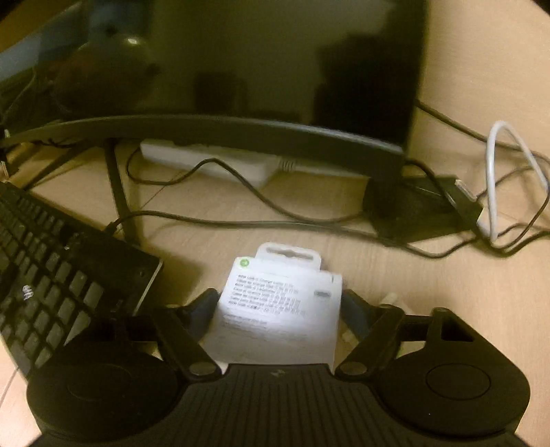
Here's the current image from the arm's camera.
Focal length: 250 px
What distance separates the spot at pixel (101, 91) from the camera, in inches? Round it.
5 in
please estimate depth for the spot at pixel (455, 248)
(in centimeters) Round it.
18 cm
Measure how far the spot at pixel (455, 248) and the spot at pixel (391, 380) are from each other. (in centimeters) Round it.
19 cm
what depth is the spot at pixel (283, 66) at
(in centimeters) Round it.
9 cm
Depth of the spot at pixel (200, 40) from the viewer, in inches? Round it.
3 in
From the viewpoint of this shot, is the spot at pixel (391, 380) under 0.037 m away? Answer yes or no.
No
